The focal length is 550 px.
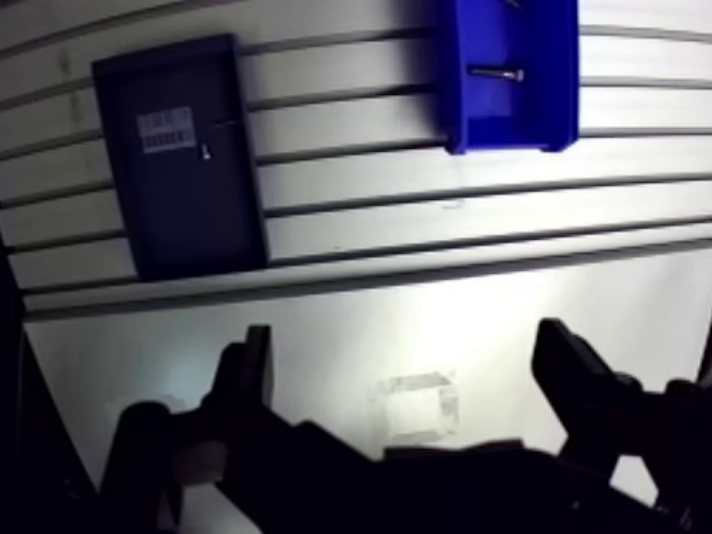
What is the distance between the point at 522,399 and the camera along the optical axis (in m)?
0.588

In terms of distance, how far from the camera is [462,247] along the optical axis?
523mm

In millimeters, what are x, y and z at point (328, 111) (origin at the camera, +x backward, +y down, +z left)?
(-462, -135, 22)

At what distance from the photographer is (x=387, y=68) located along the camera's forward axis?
17.73 inches

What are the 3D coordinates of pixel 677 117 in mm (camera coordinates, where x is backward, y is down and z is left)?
(-478, -154, -335)

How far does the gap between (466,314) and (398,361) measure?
3.34 inches

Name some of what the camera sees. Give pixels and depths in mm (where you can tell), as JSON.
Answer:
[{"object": "dark grey flat tray", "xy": [181, 185], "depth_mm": 472}, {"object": "smooth pale strip", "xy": [277, 355]}, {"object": "bolt", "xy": [495, 73], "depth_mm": 443}, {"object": "white label", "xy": [165, 132], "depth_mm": 452}]

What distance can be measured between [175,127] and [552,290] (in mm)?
397

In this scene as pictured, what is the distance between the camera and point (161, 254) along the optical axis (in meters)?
0.498

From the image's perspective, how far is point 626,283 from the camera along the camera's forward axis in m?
0.537

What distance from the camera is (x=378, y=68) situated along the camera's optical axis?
0.450 m

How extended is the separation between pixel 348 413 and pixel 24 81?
479mm

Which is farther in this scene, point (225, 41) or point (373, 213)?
point (373, 213)

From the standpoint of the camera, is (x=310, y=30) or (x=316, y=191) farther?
(x=316, y=191)

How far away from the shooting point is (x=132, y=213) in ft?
1.552

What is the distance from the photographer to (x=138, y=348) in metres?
0.530

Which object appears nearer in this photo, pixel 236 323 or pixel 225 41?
pixel 225 41

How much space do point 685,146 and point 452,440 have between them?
16.50 inches
